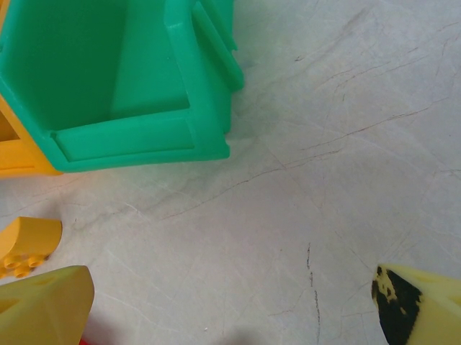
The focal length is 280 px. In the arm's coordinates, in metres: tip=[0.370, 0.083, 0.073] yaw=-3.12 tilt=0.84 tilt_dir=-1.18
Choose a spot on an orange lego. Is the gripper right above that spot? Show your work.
Orange lego: at (25, 244)
Where the gripper would land: (275, 274)
Error right in the picture ~ -0.167 m
Error up in the picture ~ 0.018 m
Picture right, in the arm's axes = (cos(yaw), sin(yaw)) = (cos(-3.12), sin(-3.12)) = (-1.000, -0.022)
Picture up, in the arm's axes = (-sin(yaw), cos(yaw)) = (0.022, -1.000)
Move = error right * picture right + error up * picture up = -0.167 * (-1.000, -0.022) + 0.018 * (0.022, -1.000) = (0.167, -0.014) m
Target = tip + move = (0.370, 0.083) + (0.167, -0.014) = (0.537, 0.069) m
Length of the move = sqrt(0.167**2 + (-0.014)**2) = 0.168 m
Lined up (within 0.02 m)? 0.168 >= 0.02, so no
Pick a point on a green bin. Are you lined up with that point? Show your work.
Green bin: at (108, 72)
Where the gripper would land: (275, 274)
Error right in the picture ~ -0.120 m
Error up in the picture ~ 0.148 m
Picture right, in the arm's axes = (cos(yaw), sin(yaw)) = (cos(-3.12), sin(-3.12)) = (-1.000, -0.022)
Picture up, in the arm's axes = (-sin(yaw), cos(yaw)) = (0.022, -1.000)
Move = error right * picture right + error up * picture up = -0.120 * (-1.000, -0.022) + 0.148 * (0.022, -1.000) = (0.123, -0.145) m
Target = tip + move = (0.370, 0.083) + (0.123, -0.145) = (0.493, -0.062) m
Length of the move = sqrt(0.123**2 + (-0.145)**2) = 0.190 m
Lined up (within 0.02 m)? 0.190 >= 0.02, so no
